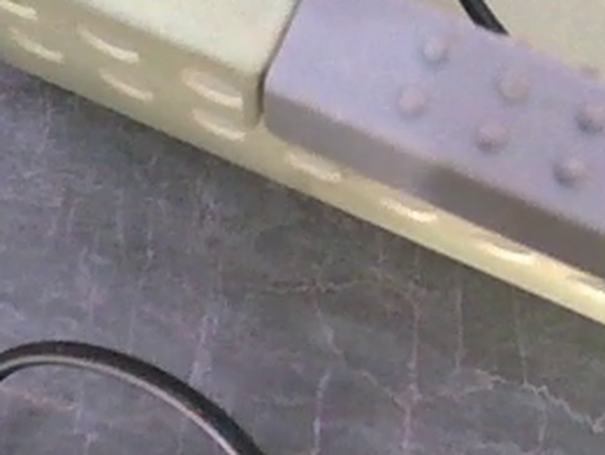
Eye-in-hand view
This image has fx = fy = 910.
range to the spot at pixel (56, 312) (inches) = 5.8
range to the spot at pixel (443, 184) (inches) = 2.8
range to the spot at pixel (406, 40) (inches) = 2.7
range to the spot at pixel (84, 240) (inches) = 6.0
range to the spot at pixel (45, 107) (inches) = 6.2
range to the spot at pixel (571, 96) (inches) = 2.7
